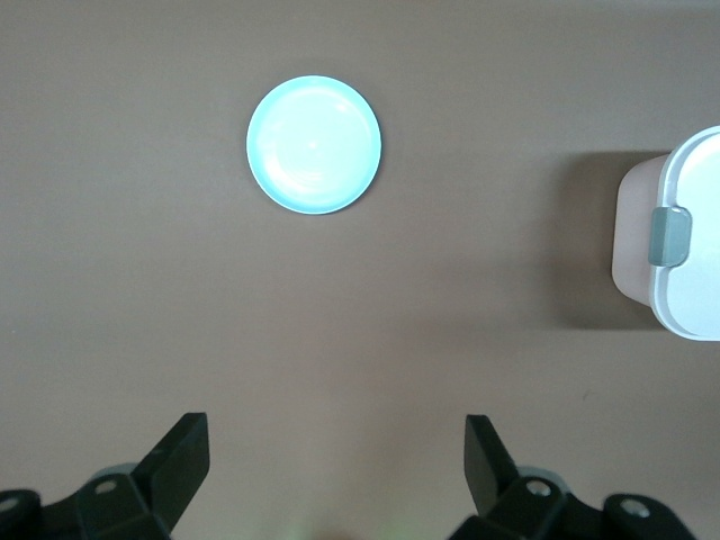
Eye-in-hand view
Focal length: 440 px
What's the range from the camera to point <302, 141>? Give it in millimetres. 609
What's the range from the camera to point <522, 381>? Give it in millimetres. 662
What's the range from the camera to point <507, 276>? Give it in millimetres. 639
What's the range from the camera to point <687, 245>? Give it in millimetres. 472
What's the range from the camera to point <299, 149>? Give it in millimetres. 610
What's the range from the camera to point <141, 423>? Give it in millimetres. 683
